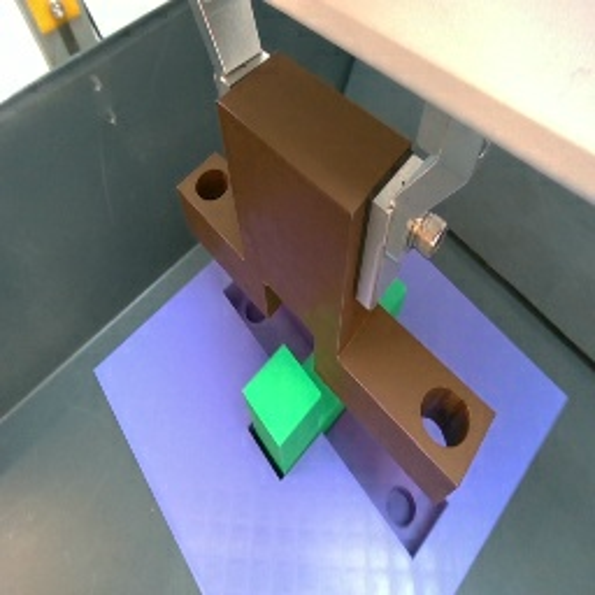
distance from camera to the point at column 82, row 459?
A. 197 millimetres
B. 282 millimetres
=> B. 282 millimetres
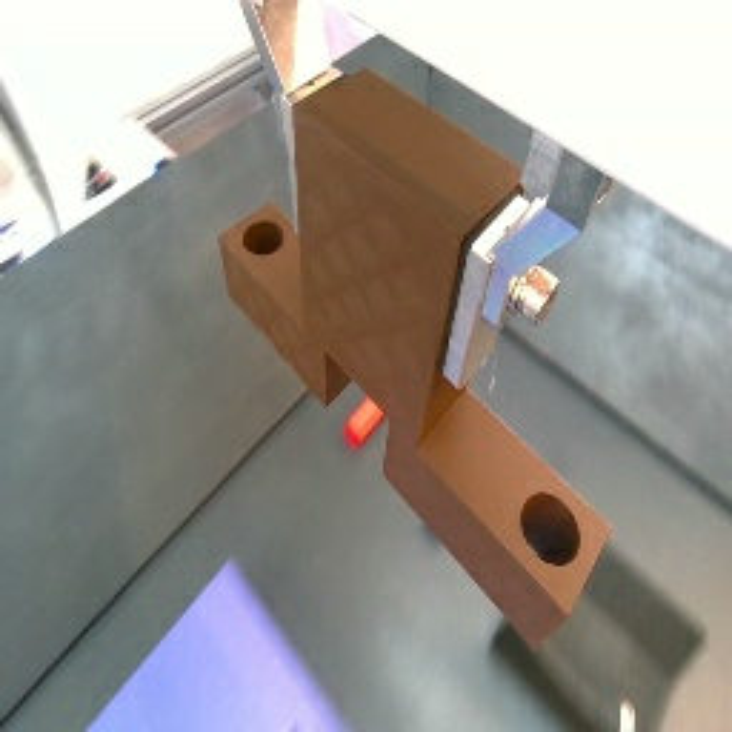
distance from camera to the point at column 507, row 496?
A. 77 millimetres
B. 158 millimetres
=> B. 158 millimetres
